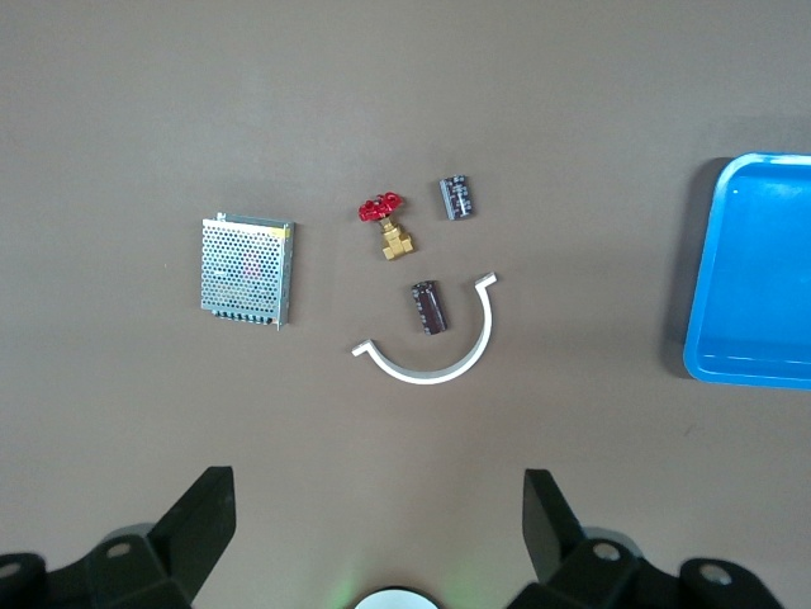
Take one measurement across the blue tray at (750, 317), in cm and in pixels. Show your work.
Actual size ≈ 26.5 cm
Edge pixels: (747, 154), (747, 385)
Size in the image = 385 - 154 = 231 px
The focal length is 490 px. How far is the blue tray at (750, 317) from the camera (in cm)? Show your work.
Distance from the camera = focal length * actual size / size in the image = 490 * 26.5 / 231 = 56.2 cm
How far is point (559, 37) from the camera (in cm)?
53.9
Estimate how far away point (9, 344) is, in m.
0.665
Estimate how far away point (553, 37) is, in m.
0.540
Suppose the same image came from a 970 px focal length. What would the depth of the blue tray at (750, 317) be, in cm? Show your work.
Distance from the camera = focal length * actual size / size in the image = 970 * 26.5 / 231 = 111.3 cm
